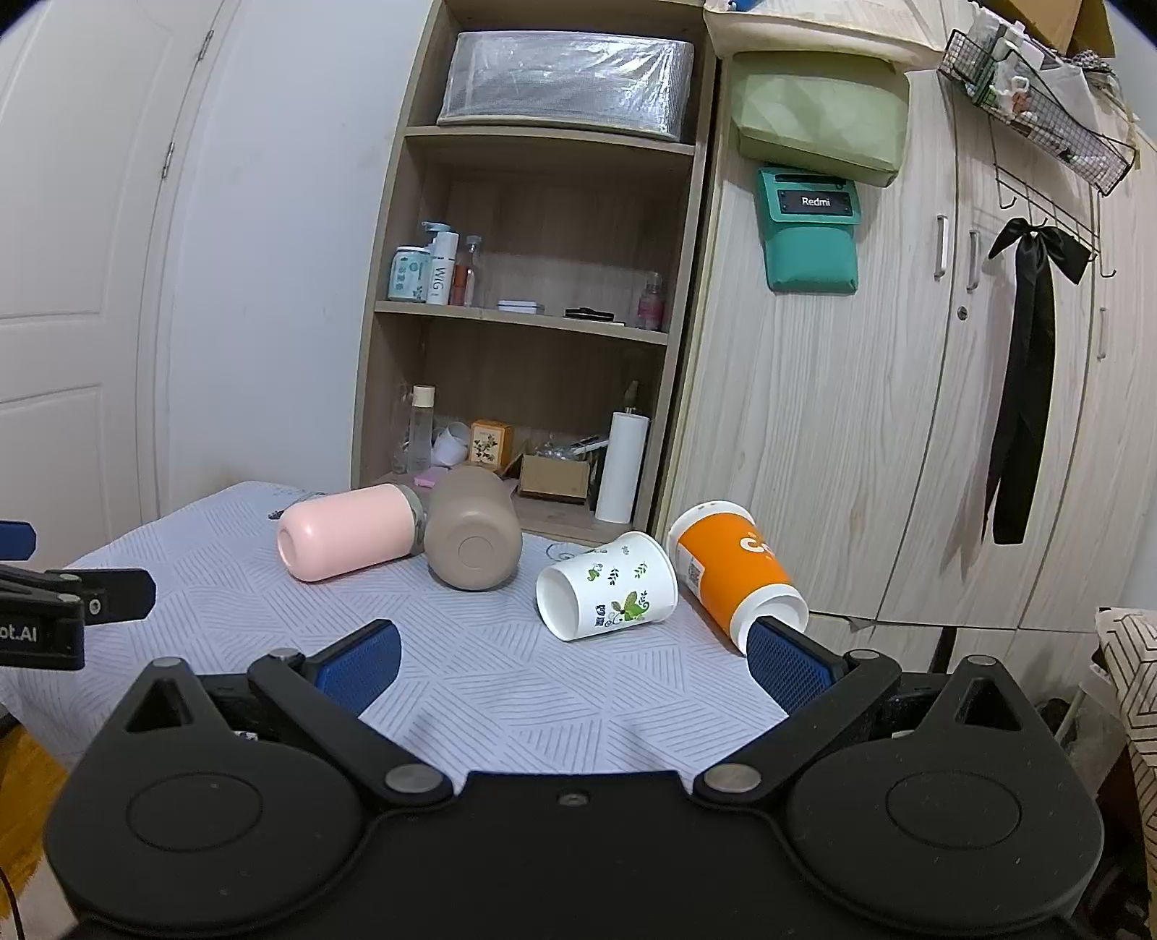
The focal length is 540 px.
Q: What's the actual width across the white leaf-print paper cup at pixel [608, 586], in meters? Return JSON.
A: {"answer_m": 0.058}
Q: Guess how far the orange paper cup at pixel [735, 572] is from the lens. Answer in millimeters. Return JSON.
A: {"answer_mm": 385}
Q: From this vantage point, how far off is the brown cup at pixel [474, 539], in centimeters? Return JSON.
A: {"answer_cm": 38.4}
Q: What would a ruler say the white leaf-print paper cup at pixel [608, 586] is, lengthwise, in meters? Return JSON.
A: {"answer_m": 0.098}
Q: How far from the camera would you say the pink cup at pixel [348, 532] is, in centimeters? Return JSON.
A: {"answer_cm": 37.0}
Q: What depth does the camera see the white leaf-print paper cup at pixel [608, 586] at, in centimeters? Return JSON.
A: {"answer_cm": 34.8}
